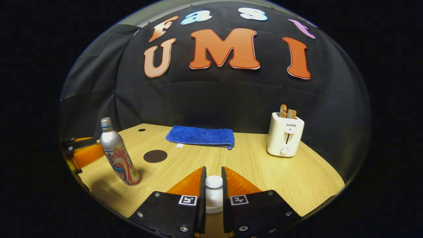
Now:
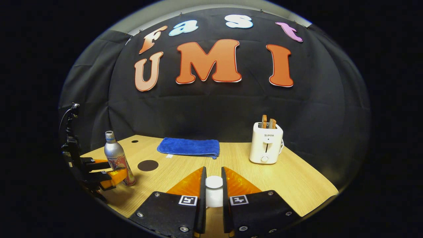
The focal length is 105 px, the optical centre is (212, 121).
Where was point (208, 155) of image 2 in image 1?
[222, 145]
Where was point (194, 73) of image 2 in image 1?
[209, 58]
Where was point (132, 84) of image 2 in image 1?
[141, 71]
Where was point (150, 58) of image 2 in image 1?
[161, 45]
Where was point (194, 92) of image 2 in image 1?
[209, 78]
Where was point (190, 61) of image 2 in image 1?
[206, 47]
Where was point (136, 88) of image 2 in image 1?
[146, 74]
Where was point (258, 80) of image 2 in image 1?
[276, 69]
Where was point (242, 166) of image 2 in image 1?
[259, 158]
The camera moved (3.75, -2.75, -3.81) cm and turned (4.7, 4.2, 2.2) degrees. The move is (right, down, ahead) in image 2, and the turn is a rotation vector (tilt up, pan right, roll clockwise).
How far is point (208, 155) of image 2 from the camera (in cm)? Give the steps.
Same point in image 1: (222, 145)
Lens distortion: too large to triangulate
Depth by eye ≈ 47.1 cm
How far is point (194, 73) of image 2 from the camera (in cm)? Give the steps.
Same point in image 1: (209, 58)
Lens distortion: too large to triangulate
Depth by eye ≈ 51.0 cm
